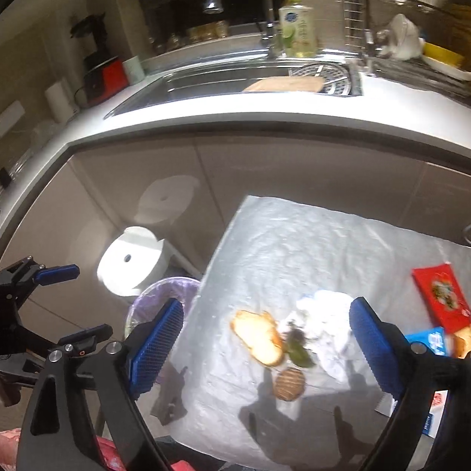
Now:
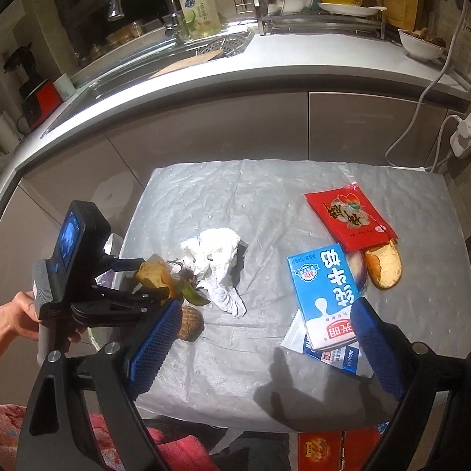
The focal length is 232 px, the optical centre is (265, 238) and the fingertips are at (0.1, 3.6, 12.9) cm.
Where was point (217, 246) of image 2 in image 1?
[332, 311]
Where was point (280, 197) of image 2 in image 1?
[389, 266]
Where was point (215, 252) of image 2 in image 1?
[328, 316]
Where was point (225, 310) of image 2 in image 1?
[331, 375]
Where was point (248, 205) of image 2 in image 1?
[359, 269]
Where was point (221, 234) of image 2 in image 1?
[338, 299]
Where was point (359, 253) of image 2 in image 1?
[451, 335]
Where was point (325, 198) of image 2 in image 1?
[427, 275]
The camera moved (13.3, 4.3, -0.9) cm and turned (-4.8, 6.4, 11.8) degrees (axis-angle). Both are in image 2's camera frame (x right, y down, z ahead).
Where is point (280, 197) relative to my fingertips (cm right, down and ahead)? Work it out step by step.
Same point in image 1: (389, 266)
Lens distortion: too large to triangulate
Estimated depth ~ 34.9 cm
Right of the camera ~ 2.3 cm
Down from the camera ~ -6.4 cm
Offset = (right, down, depth) - fingertips = (2.3, -6.4, 34.9) - (0.1, 3.6, 12.9) = (2.2, -10.0, 22.0) cm
Would closing now pinch that exact spot? no
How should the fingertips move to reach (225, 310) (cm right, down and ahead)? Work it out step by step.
Same point in image 1: (331, 375)
Lens distortion: too large to triangulate
Estimated depth ~ 27.4 cm
Right of the camera ~ -4.9 cm
Down from the camera ~ 8.9 cm
Offset = (right, down, depth) - fingertips = (-4.9, 8.9, 27.4) - (0.1, 3.6, 12.9) = (-5.0, 5.3, 14.5) cm
Would closing now pinch that exact spot? no
